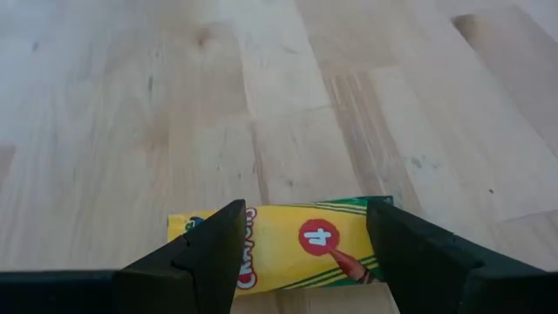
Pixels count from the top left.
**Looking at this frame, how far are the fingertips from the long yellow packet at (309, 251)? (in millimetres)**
16

